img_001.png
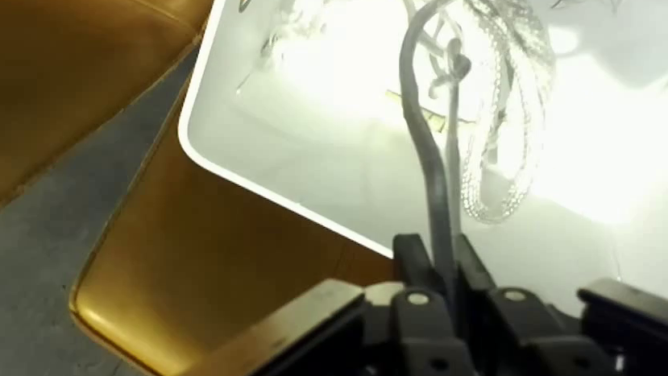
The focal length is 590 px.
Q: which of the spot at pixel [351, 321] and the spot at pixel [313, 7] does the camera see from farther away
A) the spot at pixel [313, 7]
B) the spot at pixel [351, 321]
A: A) the spot at pixel [313, 7]
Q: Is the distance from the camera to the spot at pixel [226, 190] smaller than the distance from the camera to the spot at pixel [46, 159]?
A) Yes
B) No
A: B) No
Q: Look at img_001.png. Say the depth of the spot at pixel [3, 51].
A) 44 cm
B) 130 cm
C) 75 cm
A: A) 44 cm
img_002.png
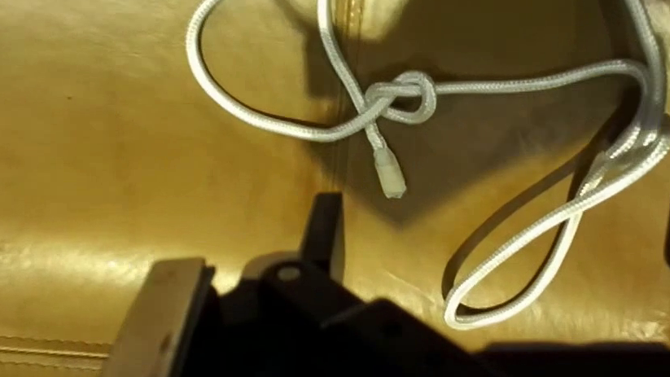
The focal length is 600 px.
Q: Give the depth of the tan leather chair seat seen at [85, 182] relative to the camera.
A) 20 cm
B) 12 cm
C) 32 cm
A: C) 32 cm
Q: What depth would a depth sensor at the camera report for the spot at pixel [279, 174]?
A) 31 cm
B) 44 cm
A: A) 31 cm
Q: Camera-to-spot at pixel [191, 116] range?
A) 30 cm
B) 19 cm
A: A) 30 cm
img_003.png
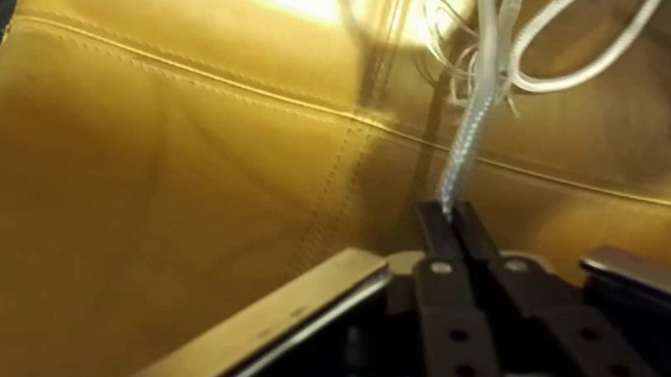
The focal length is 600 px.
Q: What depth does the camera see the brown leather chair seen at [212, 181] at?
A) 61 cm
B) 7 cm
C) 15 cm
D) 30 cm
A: D) 30 cm
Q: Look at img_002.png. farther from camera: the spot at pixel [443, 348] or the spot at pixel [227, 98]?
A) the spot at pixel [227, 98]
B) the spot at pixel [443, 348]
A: A) the spot at pixel [227, 98]
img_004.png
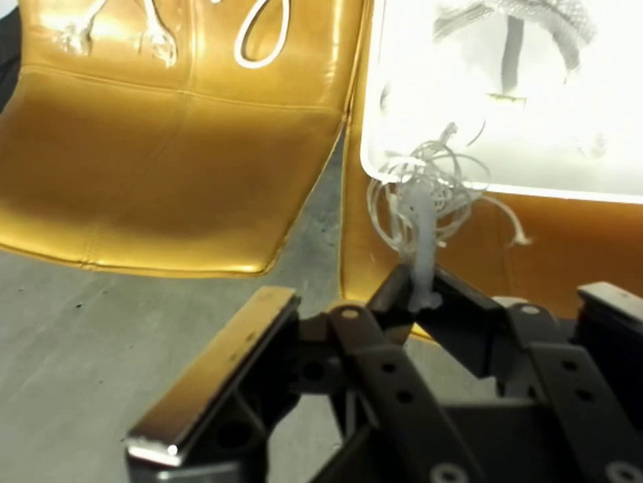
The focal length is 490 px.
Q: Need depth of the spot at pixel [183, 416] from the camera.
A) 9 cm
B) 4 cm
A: A) 9 cm
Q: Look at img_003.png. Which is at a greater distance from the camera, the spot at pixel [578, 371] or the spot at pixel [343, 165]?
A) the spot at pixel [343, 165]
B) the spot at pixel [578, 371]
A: A) the spot at pixel [343, 165]
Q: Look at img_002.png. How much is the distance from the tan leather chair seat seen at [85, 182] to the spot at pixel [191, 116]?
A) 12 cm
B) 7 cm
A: B) 7 cm
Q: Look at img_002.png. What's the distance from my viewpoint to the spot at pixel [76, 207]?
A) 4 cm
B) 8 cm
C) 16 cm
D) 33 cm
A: D) 33 cm
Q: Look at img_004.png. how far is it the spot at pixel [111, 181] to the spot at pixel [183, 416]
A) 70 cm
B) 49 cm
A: B) 49 cm
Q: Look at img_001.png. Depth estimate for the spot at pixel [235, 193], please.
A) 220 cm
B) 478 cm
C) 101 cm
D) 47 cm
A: D) 47 cm
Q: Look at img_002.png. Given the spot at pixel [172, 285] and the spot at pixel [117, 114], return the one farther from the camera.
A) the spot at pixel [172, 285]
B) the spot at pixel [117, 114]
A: B) the spot at pixel [117, 114]
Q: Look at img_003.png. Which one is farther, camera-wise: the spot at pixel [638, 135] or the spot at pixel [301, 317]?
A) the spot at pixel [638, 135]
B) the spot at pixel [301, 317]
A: A) the spot at pixel [638, 135]
